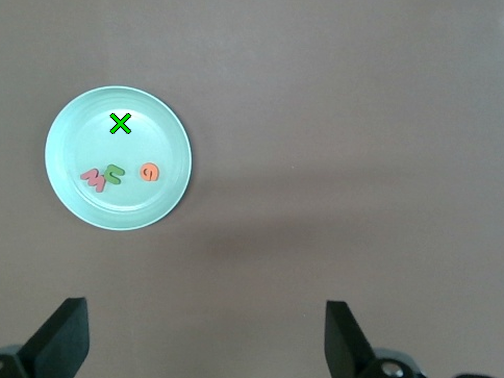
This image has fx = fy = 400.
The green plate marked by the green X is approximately 19.8 cm in width.
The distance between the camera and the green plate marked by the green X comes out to 56.1 cm.
